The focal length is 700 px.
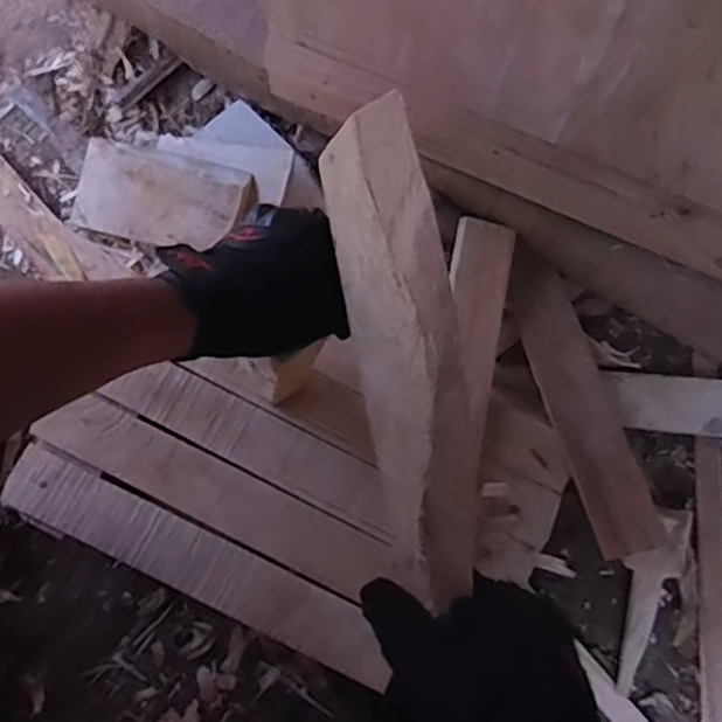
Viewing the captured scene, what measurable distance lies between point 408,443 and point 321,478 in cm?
25.4

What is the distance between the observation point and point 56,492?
58.6 centimetres

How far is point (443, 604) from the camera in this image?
35.3 cm

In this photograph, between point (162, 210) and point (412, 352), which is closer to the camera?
point (412, 352)

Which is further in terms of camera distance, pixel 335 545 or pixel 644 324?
pixel 644 324

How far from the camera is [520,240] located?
0.68m

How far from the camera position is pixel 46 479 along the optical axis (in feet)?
1.93

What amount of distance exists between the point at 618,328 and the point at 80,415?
0.52 metres

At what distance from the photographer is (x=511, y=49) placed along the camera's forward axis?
49.7 centimetres

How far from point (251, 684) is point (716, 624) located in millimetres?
418

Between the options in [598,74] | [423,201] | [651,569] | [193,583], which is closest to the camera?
[423,201]

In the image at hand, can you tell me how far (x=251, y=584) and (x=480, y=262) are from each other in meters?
0.36

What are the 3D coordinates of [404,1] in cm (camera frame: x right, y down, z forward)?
(3.2, -26.4, 51.4)

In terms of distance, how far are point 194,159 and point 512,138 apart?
31.1cm

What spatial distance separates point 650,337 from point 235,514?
1.444ft

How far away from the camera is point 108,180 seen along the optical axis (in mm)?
704

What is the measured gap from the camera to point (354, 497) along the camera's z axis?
0.59 meters

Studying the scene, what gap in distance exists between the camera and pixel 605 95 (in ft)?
1.64

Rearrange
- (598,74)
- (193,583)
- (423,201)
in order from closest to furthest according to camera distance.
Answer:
(423,201), (598,74), (193,583)

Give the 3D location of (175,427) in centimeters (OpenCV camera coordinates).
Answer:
(-16.2, 5.8, 61.0)

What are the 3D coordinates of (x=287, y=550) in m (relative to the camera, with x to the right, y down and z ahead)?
(-0.061, 0.158, 0.582)

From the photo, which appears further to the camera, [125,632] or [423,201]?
[125,632]

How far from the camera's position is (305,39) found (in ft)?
1.96
